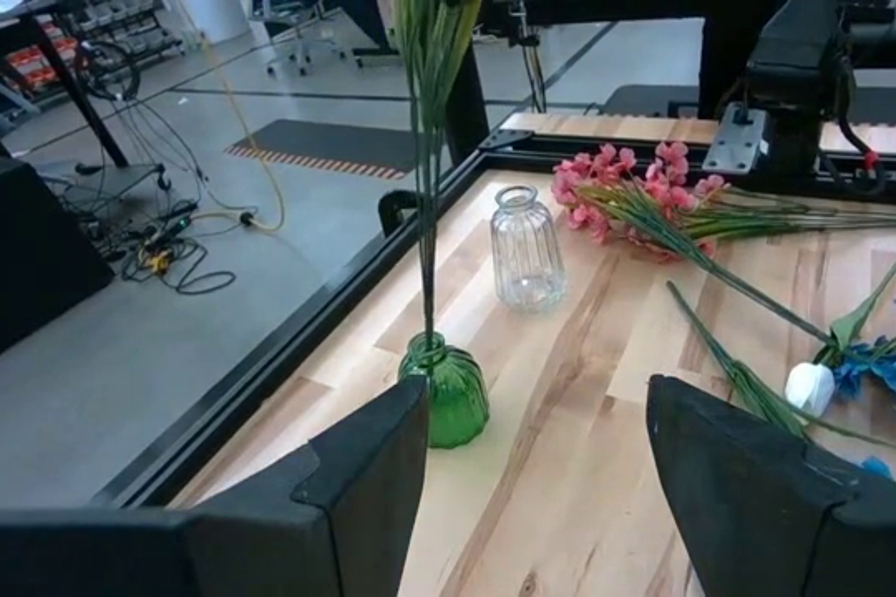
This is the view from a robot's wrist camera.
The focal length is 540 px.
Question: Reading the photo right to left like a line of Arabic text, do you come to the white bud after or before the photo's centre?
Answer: Before

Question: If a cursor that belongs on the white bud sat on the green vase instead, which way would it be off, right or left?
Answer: Left

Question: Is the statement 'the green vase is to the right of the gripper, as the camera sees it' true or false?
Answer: False

